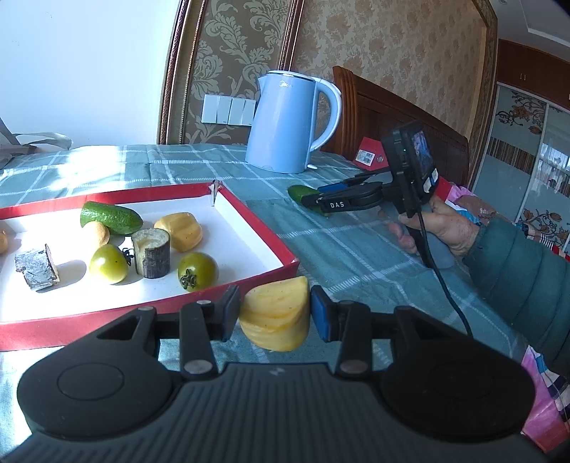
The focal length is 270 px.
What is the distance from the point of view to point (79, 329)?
0.13 m

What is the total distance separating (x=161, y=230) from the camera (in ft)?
0.75

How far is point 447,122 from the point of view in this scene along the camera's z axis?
162.9 cm

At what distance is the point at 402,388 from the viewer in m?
0.05

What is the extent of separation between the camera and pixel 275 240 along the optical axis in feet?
0.85

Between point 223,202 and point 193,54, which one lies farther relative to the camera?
point 193,54

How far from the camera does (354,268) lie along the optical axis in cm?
30.0

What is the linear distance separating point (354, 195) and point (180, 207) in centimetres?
21.9

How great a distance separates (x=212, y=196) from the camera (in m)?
0.36

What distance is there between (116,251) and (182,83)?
0.64m

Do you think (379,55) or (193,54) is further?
(379,55)

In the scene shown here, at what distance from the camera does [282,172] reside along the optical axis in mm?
597

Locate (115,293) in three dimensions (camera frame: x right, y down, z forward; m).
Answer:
(-0.134, 0.056, 0.187)

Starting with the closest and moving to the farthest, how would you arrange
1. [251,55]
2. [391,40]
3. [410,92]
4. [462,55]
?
[251,55], [391,40], [410,92], [462,55]

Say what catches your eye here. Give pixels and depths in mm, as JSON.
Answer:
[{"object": "red tray", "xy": [271, 246], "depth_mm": 264}]

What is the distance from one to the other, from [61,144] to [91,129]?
0.14 metres

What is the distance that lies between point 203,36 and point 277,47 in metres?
0.26

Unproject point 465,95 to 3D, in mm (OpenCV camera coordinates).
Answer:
(1609, -1110, 1634)
